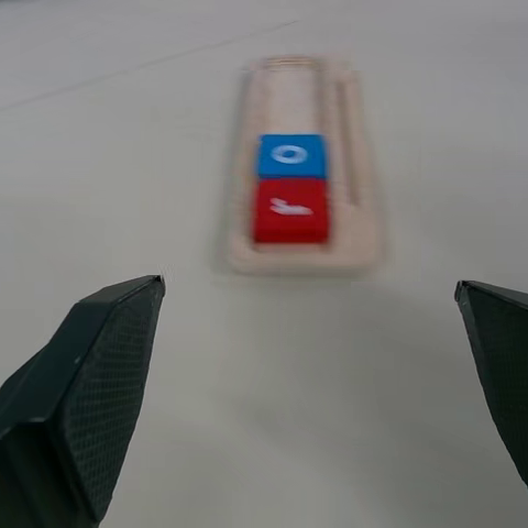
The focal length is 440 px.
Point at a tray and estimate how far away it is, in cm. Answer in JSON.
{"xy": [353, 226], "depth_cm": 19.0}
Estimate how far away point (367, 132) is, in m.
0.232
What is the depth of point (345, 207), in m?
0.197
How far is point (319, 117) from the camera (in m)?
0.242
